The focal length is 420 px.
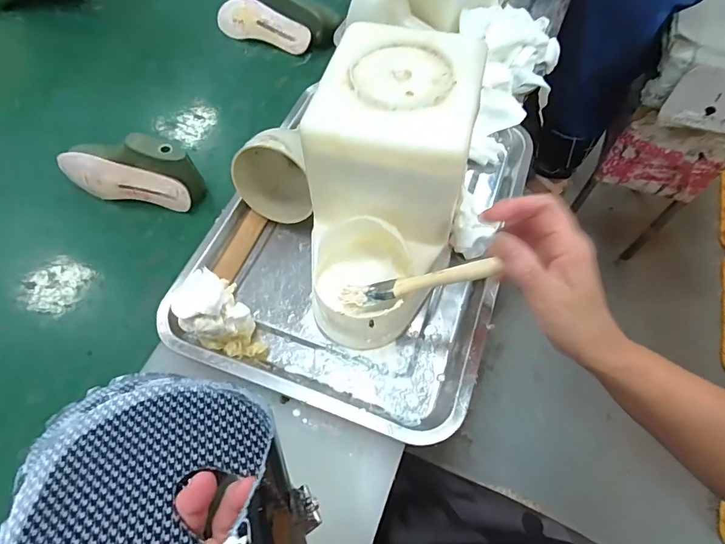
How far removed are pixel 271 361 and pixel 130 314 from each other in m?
0.20

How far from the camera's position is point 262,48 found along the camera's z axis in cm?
68.9

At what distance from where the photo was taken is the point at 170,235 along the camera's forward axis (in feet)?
1.68

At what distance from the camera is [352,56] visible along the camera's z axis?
1.138ft

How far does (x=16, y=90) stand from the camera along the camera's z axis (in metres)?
0.65

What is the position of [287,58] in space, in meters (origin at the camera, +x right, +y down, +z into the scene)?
(-0.119, -0.339, 0.671)

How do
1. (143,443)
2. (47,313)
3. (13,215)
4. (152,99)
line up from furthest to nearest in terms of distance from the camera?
(152,99) > (13,215) > (47,313) > (143,443)

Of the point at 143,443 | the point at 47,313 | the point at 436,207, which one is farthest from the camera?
the point at 47,313

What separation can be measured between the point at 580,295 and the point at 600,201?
1.35 meters

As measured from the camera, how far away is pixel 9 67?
668mm

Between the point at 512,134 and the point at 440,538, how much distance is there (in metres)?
0.45

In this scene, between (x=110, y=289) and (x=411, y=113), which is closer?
(x=411, y=113)

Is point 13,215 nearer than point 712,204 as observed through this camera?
Yes

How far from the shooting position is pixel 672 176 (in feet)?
3.31

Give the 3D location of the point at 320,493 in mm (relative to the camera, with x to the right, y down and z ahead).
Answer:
(-34, 180, 343)

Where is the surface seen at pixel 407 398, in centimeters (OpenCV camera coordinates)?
(3.9, 11.1, 37.0)

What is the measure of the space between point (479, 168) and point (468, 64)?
0.548ft

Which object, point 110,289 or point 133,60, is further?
point 133,60

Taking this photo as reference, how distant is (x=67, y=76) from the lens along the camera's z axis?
2.171 feet

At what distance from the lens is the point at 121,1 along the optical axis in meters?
0.74

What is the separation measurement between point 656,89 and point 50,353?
1.12 m

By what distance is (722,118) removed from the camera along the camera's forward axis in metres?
0.85

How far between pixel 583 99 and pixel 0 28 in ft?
3.99
